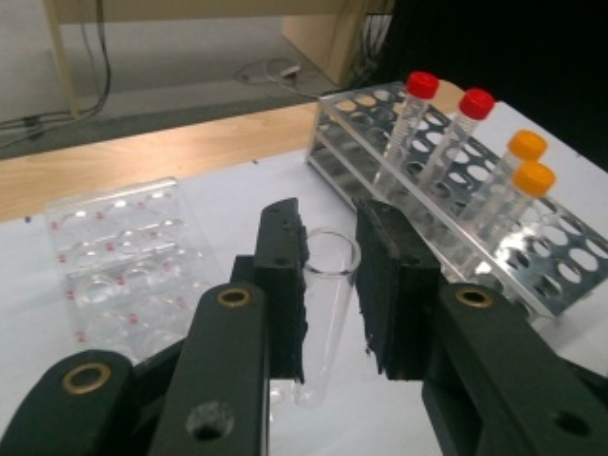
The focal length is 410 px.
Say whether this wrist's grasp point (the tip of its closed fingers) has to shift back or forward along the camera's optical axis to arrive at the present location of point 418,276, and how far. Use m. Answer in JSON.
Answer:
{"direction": "back", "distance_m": 0.035}

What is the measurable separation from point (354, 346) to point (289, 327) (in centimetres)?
22.1

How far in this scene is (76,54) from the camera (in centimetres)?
171.6

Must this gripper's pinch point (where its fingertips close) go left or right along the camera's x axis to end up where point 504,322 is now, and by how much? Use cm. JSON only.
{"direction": "right", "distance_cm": 2.7}

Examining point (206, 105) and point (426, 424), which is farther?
point (206, 105)

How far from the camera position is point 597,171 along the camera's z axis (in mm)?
514

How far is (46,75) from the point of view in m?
1.62

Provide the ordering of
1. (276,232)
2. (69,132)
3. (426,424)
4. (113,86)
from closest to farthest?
(276,232) < (426,424) < (69,132) < (113,86)

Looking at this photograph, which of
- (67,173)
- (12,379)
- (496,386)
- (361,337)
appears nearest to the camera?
(496,386)

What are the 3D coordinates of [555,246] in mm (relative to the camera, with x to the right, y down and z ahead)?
(171, 12, 287)

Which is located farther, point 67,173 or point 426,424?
point 67,173

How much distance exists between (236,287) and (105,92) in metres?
1.75

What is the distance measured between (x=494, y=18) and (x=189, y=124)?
107.3 centimetres

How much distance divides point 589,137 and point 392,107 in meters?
0.83

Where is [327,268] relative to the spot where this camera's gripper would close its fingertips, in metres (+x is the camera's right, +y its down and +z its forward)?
(0.001, 0.008, -0.008)

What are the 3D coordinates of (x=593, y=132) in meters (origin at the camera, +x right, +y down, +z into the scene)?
(0.656, -0.218, 0.960)

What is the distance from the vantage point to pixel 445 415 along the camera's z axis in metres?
0.07

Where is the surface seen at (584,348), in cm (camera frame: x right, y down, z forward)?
(21.7, 9.4, 32.8)

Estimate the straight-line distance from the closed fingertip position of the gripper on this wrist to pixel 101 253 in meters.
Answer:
0.16

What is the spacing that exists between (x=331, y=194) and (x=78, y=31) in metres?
1.98

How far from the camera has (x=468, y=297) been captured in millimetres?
74

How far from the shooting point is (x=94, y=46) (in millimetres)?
1790

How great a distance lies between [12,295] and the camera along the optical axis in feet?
0.86

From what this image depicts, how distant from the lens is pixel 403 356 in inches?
3.24

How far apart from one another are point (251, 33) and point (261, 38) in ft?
0.25

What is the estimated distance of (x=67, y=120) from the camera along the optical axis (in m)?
1.46

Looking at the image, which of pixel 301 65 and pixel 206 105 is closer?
pixel 206 105
